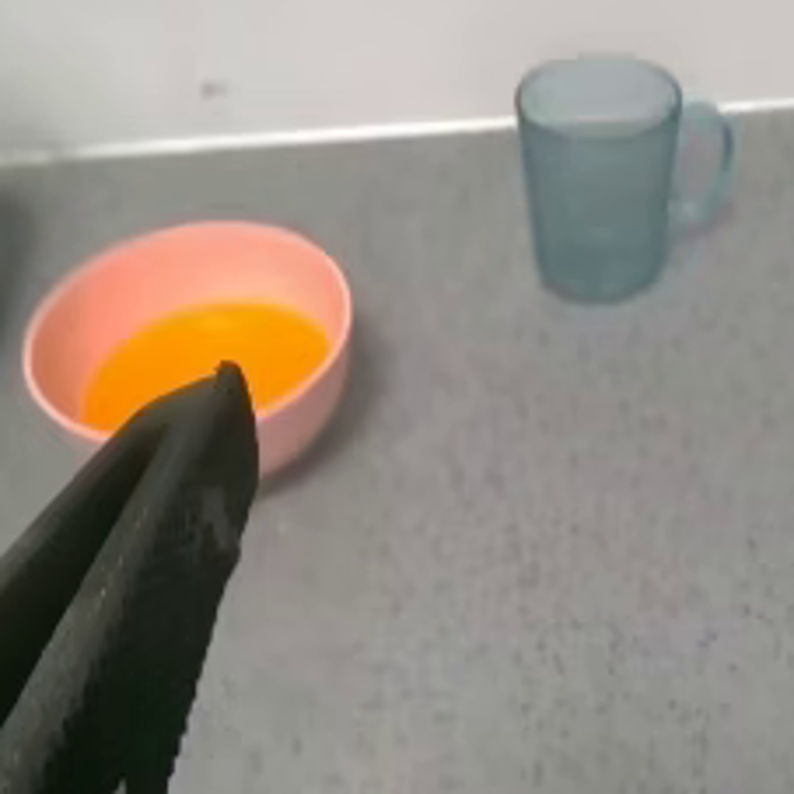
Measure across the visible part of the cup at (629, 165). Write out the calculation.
Real size ≈ 12.5 cm
Edges: (617, 56), (643, 289)
Size in the image = sqrt((643 - 617)^2 + (289 - 56)^2) = 234 px
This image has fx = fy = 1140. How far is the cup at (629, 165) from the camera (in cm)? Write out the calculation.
Depth = focal length * real size / size in the image = 1140 * 12.5 / 234 = 60.9 cm
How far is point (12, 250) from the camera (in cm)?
67.9
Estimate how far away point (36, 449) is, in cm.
56.9
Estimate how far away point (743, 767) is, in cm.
44.7
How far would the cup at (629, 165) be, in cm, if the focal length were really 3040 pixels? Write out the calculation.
Depth = focal length * real size / size in the image = 3040 * 12.5 / 234 = 162.4 cm
